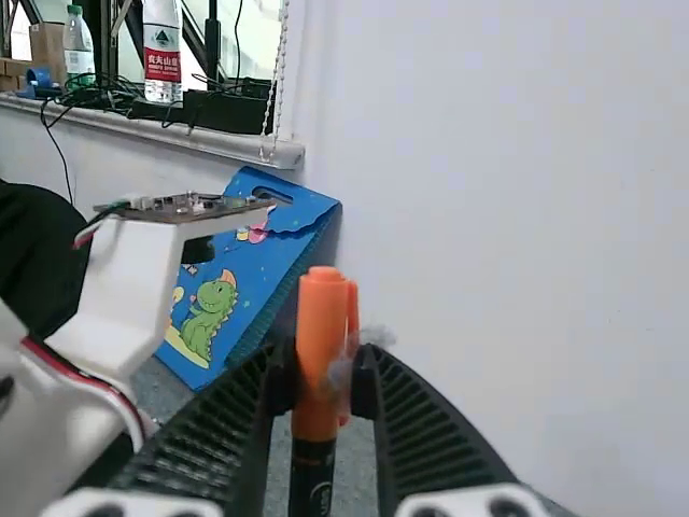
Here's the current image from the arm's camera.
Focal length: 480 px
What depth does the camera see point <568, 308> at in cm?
41.9 cm
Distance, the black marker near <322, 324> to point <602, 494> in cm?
41.6 cm
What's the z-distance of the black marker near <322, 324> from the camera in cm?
12.3 cm
